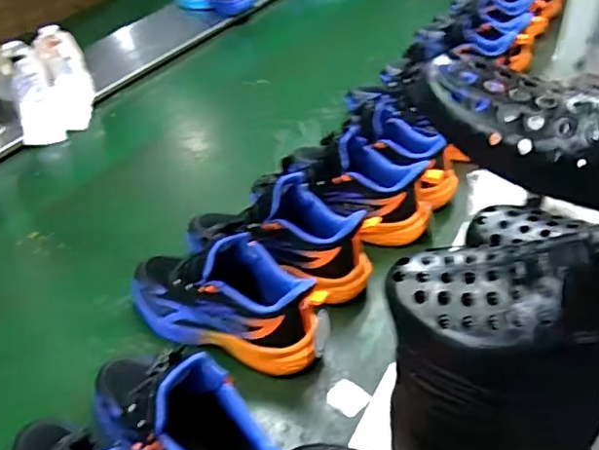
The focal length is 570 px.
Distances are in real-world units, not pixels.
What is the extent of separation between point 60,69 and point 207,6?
0.623 metres

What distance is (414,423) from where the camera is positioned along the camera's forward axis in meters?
0.473

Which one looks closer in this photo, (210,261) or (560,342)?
(560,342)

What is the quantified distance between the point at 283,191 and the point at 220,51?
1049mm

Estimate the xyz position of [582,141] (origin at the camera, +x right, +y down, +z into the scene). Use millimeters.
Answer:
(141, -41, 293)

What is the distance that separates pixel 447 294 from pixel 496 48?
2.934 feet

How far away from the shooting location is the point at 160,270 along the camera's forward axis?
687mm

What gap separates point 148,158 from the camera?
49.29 inches

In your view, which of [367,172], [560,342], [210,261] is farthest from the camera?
[367,172]

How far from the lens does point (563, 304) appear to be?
0.351 meters

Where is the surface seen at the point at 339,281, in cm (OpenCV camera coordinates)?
(4.6, 6.7, 67.7)

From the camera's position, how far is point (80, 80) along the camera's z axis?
46.38 inches

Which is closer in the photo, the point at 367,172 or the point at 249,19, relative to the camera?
the point at 367,172

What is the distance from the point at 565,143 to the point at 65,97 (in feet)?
3.311

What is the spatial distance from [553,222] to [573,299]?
119 millimetres

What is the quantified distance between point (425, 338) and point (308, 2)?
5.471 feet

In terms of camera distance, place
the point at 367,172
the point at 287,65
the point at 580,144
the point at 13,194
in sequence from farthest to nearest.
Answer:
1. the point at 287,65
2. the point at 13,194
3. the point at 367,172
4. the point at 580,144

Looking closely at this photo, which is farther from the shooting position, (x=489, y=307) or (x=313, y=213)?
(x=313, y=213)

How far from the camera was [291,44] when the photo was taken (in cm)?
159.2

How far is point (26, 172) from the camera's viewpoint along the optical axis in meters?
1.082

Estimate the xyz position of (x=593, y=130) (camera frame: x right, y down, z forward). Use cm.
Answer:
(14.5, -4.7, 29.1)

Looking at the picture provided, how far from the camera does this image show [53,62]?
1.159 m

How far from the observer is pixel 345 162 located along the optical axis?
2.422 feet
